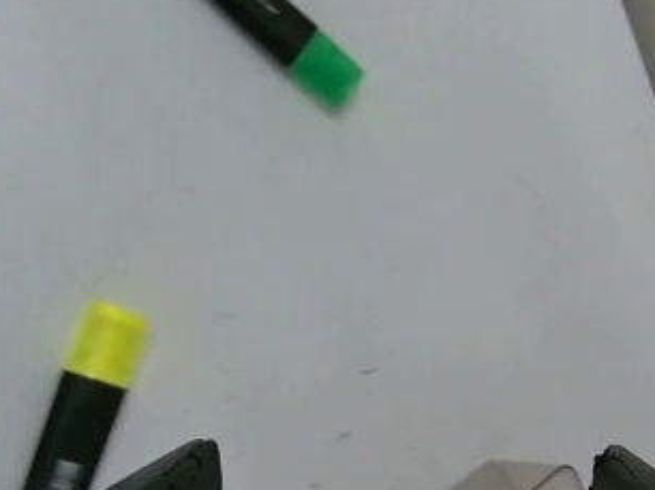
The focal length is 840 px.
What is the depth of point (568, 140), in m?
0.534
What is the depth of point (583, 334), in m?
0.535
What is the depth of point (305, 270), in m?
0.423
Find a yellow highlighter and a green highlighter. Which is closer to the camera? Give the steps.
Yellow highlighter: at (101, 366), depth ≈ 35.0 cm
Green highlighter: at (315, 60), depth ≈ 41.4 cm
Depths: 35.0 < 41.4
Closer: yellow highlighter
